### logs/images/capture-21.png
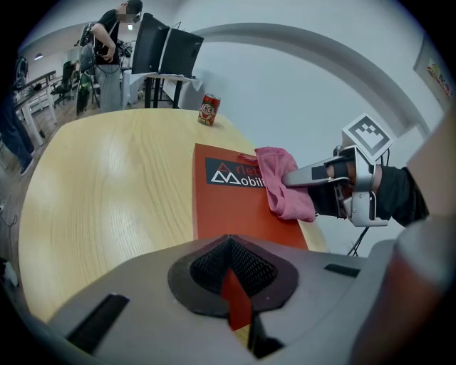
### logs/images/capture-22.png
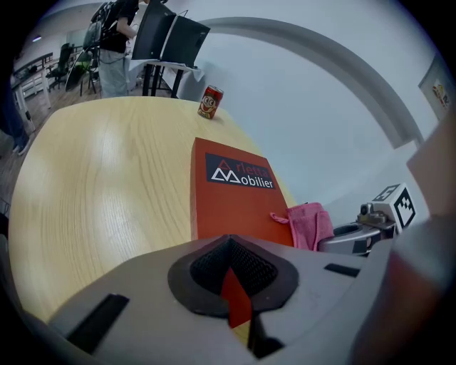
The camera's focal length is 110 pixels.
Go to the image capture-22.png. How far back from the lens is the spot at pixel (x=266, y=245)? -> 8cm.
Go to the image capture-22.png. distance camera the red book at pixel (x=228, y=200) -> 13cm.
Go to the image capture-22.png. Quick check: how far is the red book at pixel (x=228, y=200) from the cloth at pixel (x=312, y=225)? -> 13cm.
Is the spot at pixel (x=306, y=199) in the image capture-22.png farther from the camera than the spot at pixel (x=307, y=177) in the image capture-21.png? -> Yes.
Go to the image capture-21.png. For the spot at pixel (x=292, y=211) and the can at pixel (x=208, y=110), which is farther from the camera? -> The can at pixel (x=208, y=110).
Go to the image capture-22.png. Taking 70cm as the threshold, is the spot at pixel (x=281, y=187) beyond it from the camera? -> No.
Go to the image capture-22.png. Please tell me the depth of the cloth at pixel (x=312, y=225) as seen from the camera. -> 13cm.
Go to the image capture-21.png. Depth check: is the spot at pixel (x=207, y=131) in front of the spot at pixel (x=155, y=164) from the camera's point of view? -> No.
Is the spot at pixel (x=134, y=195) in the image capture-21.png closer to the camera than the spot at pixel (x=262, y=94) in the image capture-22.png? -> Yes.
